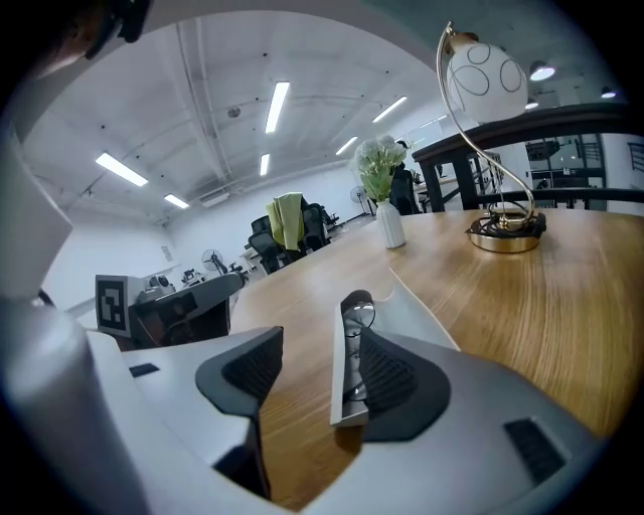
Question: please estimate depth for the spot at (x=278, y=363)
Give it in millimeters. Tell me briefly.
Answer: Seen from the camera, the spot at (x=278, y=363) lies at a depth of 84 millimeters.

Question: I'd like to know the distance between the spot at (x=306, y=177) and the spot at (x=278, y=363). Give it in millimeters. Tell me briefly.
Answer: The distance from the spot at (x=306, y=177) to the spot at (x=278, y=363) is 5925 millimeters.

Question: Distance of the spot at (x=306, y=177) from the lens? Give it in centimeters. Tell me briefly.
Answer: Along the camera's viewing axis, the spot at (x=306, y=177) is 522.1 centimeters out.

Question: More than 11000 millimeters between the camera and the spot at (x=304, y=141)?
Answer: no

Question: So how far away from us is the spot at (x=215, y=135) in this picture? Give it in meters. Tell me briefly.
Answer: From the lens, the spot at (x=215, y=135) is about 2.457 meters away.

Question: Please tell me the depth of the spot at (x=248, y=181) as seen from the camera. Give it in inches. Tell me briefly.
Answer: The spot at (x=248, y=181) has a depth from the camera of 184.5 inches.

